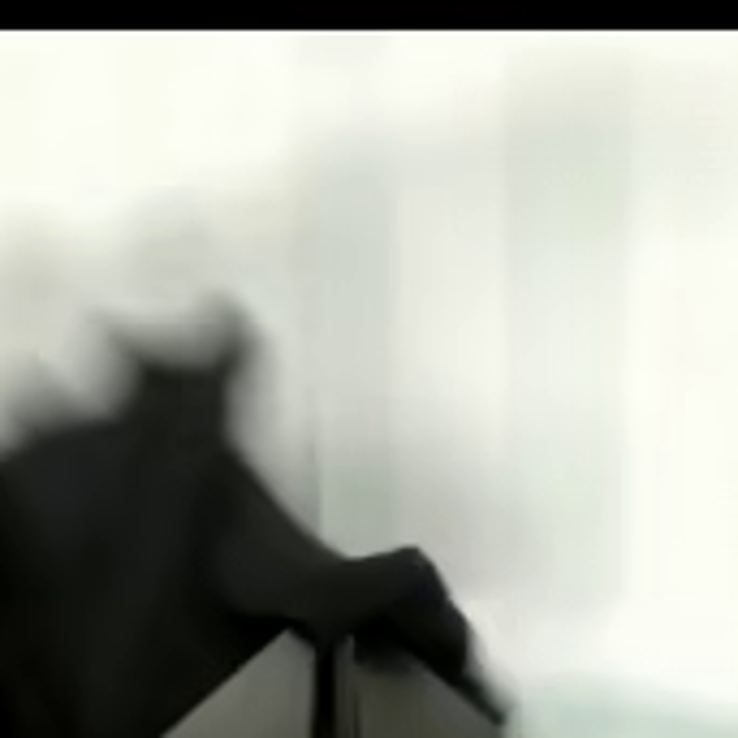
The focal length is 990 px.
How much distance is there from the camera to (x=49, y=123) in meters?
0.423

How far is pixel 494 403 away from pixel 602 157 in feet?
0.272

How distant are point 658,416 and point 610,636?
0.239 ft

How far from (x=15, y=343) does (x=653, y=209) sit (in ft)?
0.903

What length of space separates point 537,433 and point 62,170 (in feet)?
0.761

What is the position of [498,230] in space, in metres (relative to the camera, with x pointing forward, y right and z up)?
(0.323, 0.041, 0.044)

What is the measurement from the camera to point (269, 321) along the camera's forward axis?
370 millimetres

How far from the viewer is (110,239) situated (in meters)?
0.406

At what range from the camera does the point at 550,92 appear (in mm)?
312

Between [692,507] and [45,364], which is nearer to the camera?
[692,507]

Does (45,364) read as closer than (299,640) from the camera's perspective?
No

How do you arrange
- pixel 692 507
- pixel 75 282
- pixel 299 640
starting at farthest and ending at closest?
pixel 75 282, pixel 692 507, pixel 299 640

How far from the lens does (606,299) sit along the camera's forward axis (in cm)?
30.8

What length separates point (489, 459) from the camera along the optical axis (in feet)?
1.084

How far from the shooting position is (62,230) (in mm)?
417

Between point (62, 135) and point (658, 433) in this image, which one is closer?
point (658, 433)

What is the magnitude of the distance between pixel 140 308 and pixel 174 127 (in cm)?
7.2

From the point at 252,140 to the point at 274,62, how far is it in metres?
0.028

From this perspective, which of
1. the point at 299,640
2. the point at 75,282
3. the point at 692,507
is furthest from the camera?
the point at 75,282

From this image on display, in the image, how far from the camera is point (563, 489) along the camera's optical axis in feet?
1.047

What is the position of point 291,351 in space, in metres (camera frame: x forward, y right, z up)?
(0.366, -0.029, 0.006)

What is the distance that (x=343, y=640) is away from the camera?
0.178 meters

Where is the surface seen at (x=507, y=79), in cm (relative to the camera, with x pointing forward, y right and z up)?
(31.9, 4.3, 9.0)
